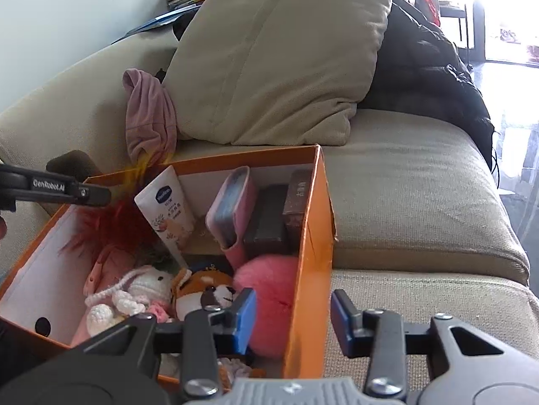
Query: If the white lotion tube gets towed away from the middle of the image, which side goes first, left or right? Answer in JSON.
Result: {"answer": "left"}
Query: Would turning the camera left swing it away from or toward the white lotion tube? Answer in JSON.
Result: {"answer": "toward"}
